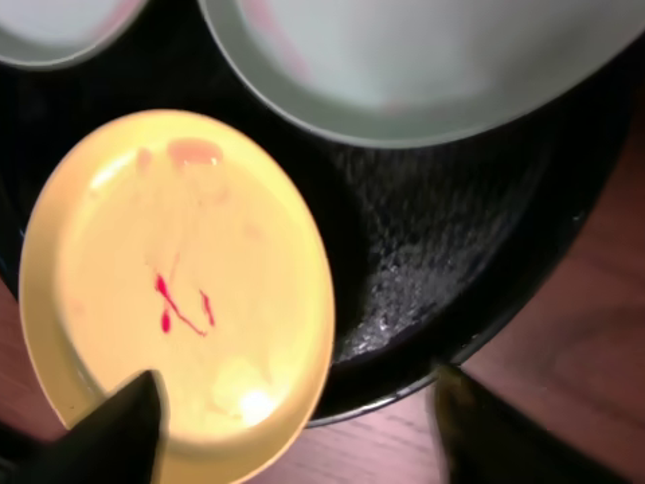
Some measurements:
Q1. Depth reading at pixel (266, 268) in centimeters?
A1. I'd estimate 20.1 cm.

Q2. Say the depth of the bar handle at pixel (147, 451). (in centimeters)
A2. There isn't a bar handle in this view.

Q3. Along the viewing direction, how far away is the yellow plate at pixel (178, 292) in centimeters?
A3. It's roughly 22.0 cm from the lens.

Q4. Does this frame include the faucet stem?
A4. no

